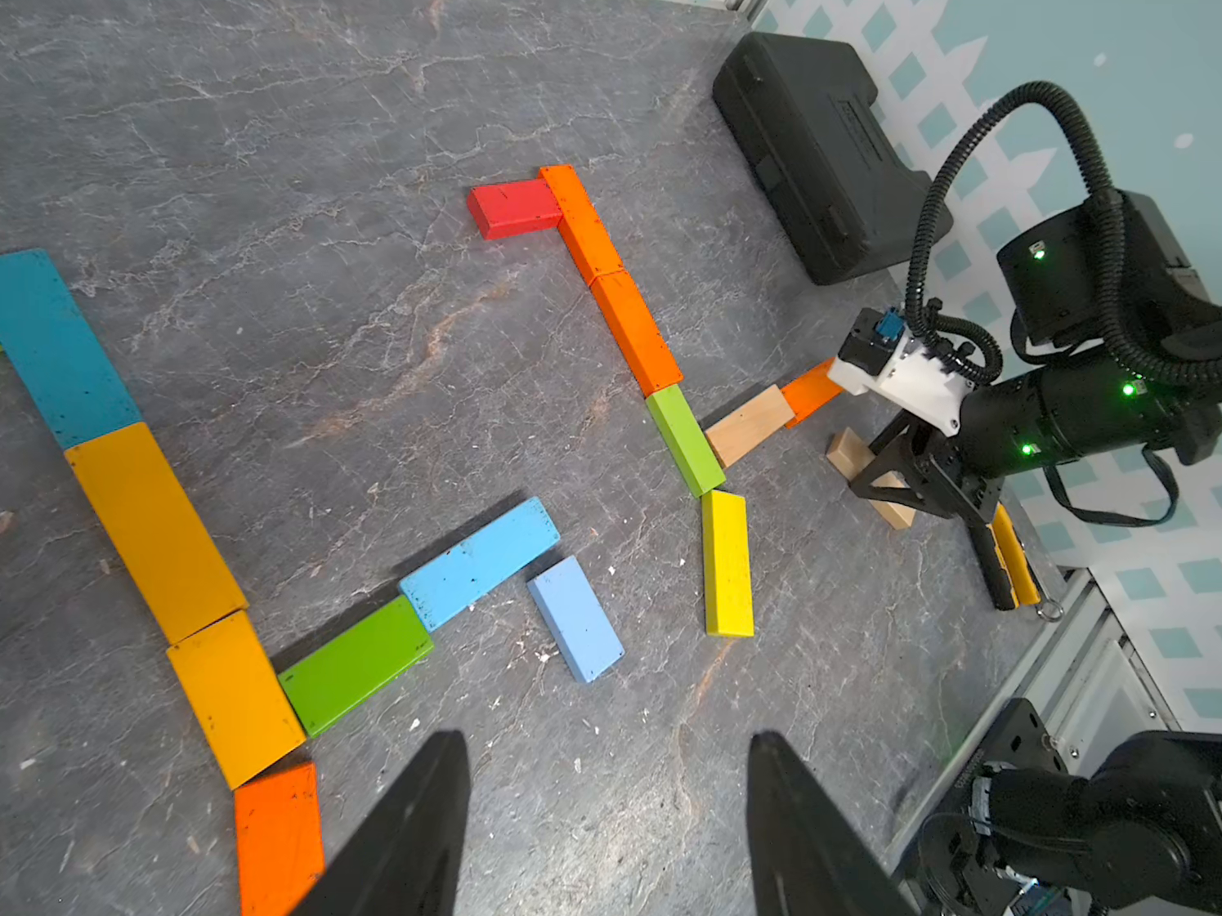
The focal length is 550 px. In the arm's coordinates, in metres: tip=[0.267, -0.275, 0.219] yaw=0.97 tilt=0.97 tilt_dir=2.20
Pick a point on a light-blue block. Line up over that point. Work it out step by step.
Light-blue block: pixel (452, 582)
Spot straight below the gripper: (415, 735)
Error right in the picture: about 0.007 m
Error up in the picture: about 0.066 m
Picture right, in the arm's axes = (cos(yaw), sin(yaw)) = (cos(0.97), sin(0.97)) = (0.565, 0.825)
Picture up, in the arm's axes = (-sin(yaw), cos(yaw)) = (-0.825, 0.565)
Move = error right * picture right + error up * picture up = 0.007 * (0.565, 0.825) + 0.066 * (-0.825, 0.565) = (-0.050, 0.043) m
Target = tip + move = (0.267, -0.275) + (-0.050, 0.043) = (0.217, -0.232) m
Distance to move = sqrt((-0.050)^2 + 0.043^2) = 0.066 m
Lined up to begin with (within 0.02 m)? 0.066 >= 0.02, so no
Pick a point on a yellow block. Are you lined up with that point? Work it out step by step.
Yellow block: pixel (141, 503)
Spot straight below the gripper: (415, 735)
Error right in the picture: about -0.127 m
Error up in the picture: about 0.085 m
Picture right, in the arm's axes = (cos(yaw), sin(yaw)) = (cos(0.97), sin(0.97)) = (0.565, 0.825)
Picture up, in the arm's axes = (-sin(yaw), cos(yaw)) = (-0.825, 0.565)
Move = error right * picture right + error up * picture up = -0.127 * (0.565, 0.825) + 0.085 * (-0.825, 0.565) = (-0.142, -0.057) m
Target = tip + move = (0.267, -0.275) + (-0.142, -0.057) = (0.125, -0.332) m
Distance to move = sqrt((-0.142)^2 + (-0.057)^2) = 0.153 m
Lined up (within 0.02 m)? 0.153 >= 0.02, so no
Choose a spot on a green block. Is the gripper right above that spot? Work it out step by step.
Green block: pixel (376, 650)
Spot straight below the gripper: (415, 735)
Error right in the picture: about -0.025 m
Error up in the picture: about 0.034 m
Picture right, in the arm's axes = (cos(yaw), sin(yaw)) = (cos(0.97), sin(0.97)) = (0.565, 0.825)
Picture up, in the arm's axes = (-sin(yaw), cos(yaw)) = (-0.825, 0.565)
Move = error right * picture right + error up * picture up = -0.025 * (0.565, 0.825) + 0.034 * (-0.825, 0.565) = (-0.042, -0.001) m
Target = tip + move = (0.267, -0.275) + (-0.042, -0.001) = (0.225, -0.276) m
Distance to move = sqrt((-0.042)^2 + (-0.001)^2) = 0.042 m
Lined up (within 0.02 m)? 0.042 >= 0.02, so no
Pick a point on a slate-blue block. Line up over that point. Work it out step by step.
Slate-blue block: pixel (21, 296)
Spot straight below the gripper: (415, 735)
Error right in the picture: about -0.192 m
Error up in the picture: about 0.165 m
Picture right, in the arm's axes = (cos(yaw), sin(yaw)) = (cos(0.97), sin(0.97)) = (0.565, 0.825)
Picture up, in the arm's axes = (-sin(yaw), cos(yaw)) = (-0.825, 0.565)
Move = error right * picture right + error up * picture up = -0.192 * (0.565, 0.825) + 0.165 * (-0.825, 0.565) = (-0.245, -0.065) m
Target = tip + move = (0.267, -0.275) + (-0.245, -0.065) = (0.022, -0.340) m
Distance to move = sqrt((-0.245)^2 + (-0.065)^2) = 0.253 m
Lined up to begin with (within 0.02 m)? 0.253 >= 0.02, so no
